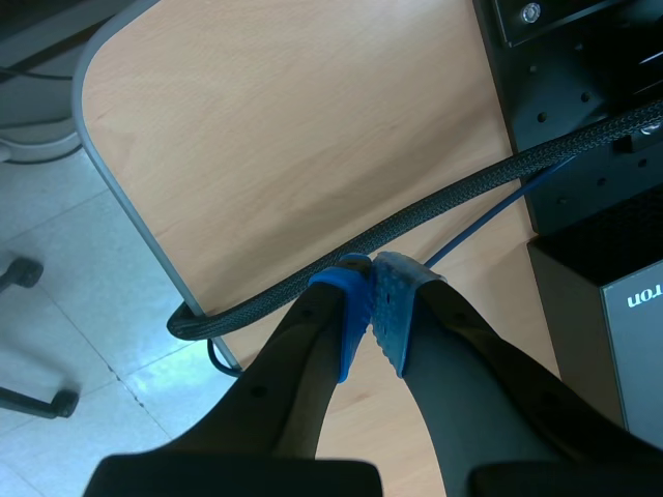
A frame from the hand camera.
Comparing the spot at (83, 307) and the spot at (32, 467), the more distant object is the spot at (32, 467).
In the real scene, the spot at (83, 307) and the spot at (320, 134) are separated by 1.062 meters, point to point.
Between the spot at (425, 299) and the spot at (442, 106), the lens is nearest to the spot at (425, 299).
